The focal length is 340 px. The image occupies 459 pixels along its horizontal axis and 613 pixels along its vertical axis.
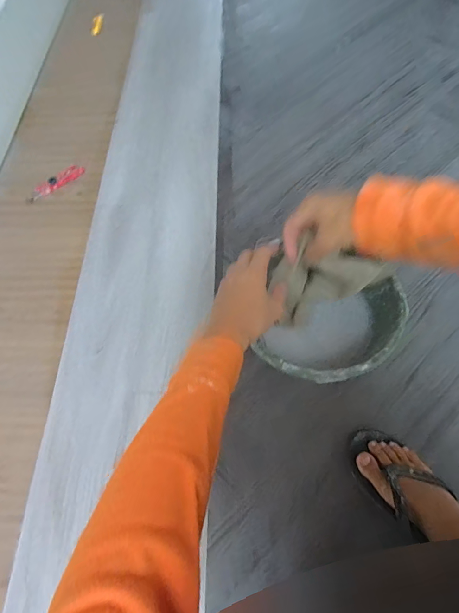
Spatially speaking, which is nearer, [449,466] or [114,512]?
[114,512]

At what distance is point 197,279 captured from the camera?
2.445ft

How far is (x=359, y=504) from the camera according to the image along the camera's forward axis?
533mm

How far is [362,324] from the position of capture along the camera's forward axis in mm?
595

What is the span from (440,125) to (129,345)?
100.0 centimetres

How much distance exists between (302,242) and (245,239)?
36.8cm

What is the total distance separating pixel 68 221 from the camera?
842 millimetres

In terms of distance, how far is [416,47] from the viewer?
1.136m

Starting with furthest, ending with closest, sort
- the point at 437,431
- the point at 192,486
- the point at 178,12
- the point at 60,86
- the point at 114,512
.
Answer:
1. the point at 178,12
2. the point at 60,86
3. the point at 437,431
4. the point at 192,486
5. the point at 114,512

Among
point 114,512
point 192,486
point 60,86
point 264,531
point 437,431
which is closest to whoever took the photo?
point 114,512

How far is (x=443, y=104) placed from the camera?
1007mm

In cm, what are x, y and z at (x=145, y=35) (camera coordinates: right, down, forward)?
(-30.3, -97.7, 125.3)

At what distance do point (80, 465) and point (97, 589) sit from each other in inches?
18.22

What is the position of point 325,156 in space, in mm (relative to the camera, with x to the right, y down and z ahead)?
(250, -390, 899)

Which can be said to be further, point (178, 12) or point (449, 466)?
point (178, 12)

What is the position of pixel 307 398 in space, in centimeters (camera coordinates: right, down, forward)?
(14.0, 16.5, 60.9)

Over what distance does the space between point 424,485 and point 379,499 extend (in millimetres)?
69

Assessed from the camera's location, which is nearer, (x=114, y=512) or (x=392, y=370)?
(x=114, y=512)

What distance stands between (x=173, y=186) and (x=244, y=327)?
615 millimetres

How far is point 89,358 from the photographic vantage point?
67.2 cm

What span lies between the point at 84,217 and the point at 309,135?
626 millimetres

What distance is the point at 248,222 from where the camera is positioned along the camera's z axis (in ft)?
2.695

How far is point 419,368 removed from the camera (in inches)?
25.21
